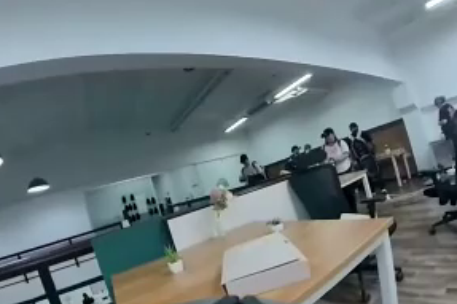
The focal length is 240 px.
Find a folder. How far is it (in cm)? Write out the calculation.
Position in the image: (263, 260)
Edge pixels: (222, 278), (300, 252)
Size in the image = √((300 - 222)² + (278 - 252)²) = 82 px
Physical size ≈ 23.7 cm
Distance = focal length × physical size / size in the image = 240 × 23.7 / 82 = 69.4 cm
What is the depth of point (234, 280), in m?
0.622
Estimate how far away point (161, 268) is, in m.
1.111
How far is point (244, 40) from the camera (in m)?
2.101
